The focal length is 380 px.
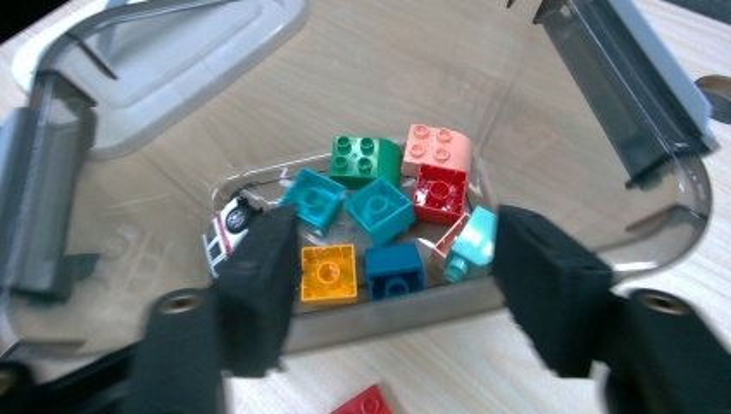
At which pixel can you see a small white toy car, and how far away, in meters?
(230,226), 0.215 meters

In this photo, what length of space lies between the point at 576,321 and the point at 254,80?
310 millimetres

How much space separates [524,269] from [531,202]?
18.5 centimetres

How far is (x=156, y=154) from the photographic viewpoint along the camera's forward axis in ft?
0.96

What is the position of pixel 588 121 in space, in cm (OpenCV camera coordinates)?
(9.7, -3.7, 16.0)

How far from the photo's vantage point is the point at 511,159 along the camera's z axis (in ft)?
0.80

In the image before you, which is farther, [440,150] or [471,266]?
[440,150]

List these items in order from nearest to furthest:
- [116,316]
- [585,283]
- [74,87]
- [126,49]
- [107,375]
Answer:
[585,283]
[107,375]
[74,87]
[116,316]
[126,49]

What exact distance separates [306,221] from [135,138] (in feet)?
0.53

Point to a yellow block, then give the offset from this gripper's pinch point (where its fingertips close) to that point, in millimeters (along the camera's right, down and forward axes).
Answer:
[330, 275], offset (-29, 31, 110)

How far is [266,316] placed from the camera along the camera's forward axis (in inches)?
2.79

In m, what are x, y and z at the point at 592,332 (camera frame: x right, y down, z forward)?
(0.044, 0.024, 0.072)

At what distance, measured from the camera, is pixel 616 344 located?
0.219 ft

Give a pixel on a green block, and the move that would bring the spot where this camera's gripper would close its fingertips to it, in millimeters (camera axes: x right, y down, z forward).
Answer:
(362, 161), offset (-10, -40, 139)

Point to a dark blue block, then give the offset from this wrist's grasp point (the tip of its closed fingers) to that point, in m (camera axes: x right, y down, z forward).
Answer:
[395,268], offset (0.009, 0.025, 0.097)

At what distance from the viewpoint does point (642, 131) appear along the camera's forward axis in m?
0.14

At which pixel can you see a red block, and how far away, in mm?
[442,192], 245 mm

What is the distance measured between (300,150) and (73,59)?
148 mm

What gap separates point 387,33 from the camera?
33.6cm

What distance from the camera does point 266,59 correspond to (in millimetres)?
327

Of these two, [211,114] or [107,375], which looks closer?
[107,375]

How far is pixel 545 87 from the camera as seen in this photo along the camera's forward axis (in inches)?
7.29

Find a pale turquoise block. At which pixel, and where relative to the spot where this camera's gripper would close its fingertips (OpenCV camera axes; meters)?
[473, 244], offset (0.048, 0.010, 0.081)
